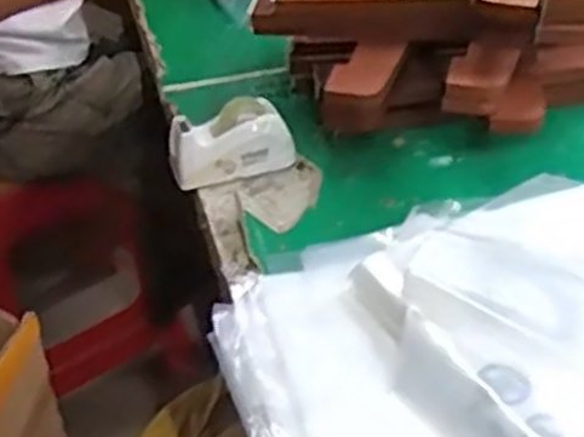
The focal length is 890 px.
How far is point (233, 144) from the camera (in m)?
0.828
